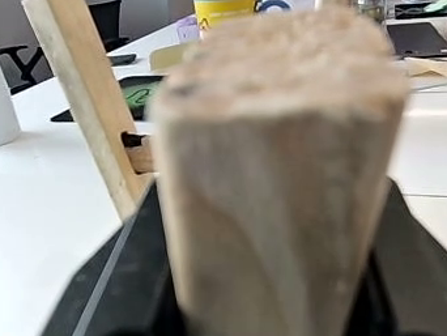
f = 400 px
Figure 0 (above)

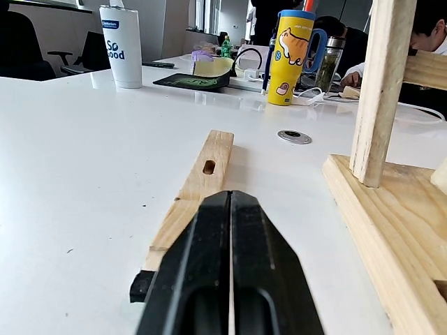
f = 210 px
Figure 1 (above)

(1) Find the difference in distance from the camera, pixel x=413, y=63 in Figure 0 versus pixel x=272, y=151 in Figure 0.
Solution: 639 millimeters
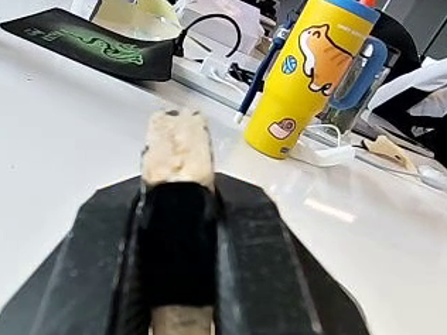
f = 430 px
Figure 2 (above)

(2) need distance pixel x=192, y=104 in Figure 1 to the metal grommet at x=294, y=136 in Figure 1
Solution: 254 millimeters
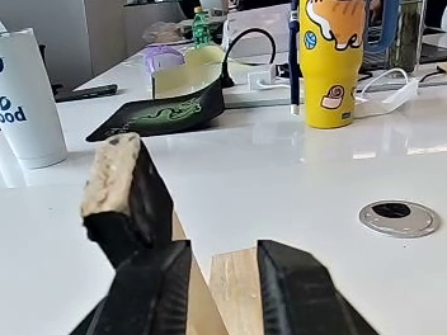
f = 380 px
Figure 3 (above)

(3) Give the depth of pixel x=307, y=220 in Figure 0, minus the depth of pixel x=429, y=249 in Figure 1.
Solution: -87 millimeters
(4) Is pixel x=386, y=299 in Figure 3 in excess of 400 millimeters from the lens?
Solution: no
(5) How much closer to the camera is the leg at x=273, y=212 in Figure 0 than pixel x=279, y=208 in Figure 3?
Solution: 292 millimeters
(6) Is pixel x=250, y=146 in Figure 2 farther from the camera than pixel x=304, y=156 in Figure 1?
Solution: yes
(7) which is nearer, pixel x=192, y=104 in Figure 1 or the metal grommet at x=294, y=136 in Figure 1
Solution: the metal grommet at x=294, y=136 in Figure 1
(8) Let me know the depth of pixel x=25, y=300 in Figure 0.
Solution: 356 millimeters
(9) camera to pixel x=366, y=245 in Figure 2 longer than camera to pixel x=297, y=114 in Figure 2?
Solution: no
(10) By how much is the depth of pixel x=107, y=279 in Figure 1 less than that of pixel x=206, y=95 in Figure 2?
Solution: 571 millimeters
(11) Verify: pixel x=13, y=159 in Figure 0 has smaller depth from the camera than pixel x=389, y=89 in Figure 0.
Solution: no
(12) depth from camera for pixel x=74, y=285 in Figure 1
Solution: 124 millimeters
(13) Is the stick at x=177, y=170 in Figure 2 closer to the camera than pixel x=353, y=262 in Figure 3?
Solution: yes
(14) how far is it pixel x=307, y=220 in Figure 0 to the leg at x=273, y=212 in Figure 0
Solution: 5 millimeters
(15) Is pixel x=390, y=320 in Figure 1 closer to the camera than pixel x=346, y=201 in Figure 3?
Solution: yes
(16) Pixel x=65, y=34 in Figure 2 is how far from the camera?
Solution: 636 millimeters
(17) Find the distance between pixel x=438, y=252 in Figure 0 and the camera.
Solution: 62 millimeters
